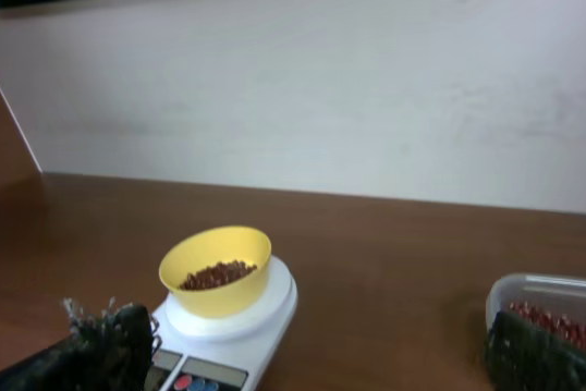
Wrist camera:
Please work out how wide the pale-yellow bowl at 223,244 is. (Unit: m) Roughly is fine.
approx. 0.11 m
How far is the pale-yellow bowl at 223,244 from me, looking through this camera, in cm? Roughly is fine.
approx. 43 cm
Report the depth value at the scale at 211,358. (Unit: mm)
approx. 336 mm
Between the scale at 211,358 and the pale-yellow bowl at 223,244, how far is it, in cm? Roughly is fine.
approx. 14 cm
